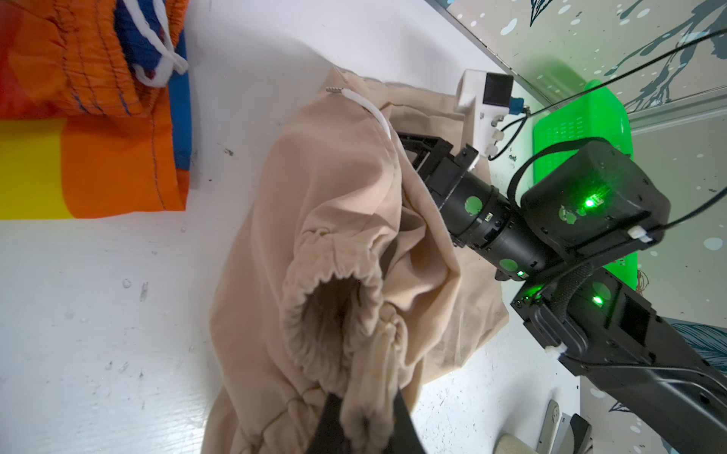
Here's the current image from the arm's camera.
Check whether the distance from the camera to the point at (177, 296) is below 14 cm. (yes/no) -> No
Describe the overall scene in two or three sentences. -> A black robot arm with glowing green lights reaches over a white tabletop where a beige piece of fabric with gathered edges lies bunched up. A colourful fabric item with a white drawstring sits at the upper left, and a bright green plastic basket stands behind the arm. Cables run across the right side, in front of a pale patterned surface.
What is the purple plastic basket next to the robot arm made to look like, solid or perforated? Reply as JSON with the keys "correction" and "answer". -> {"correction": "The basket is bright green, not purple.", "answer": "perforated"}
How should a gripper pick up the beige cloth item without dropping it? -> Pinch a thick fold of the fabric firmly and lift it slowly so that it doesn't slip or snag.
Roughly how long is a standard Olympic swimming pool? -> 50 metres
